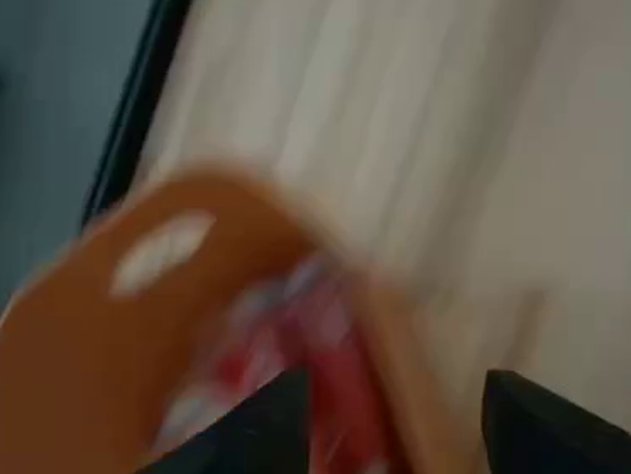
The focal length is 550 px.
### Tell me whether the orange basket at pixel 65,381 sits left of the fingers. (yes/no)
yes

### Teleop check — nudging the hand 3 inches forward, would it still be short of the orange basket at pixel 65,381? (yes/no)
yes

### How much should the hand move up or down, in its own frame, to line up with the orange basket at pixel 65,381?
2.8 inches down

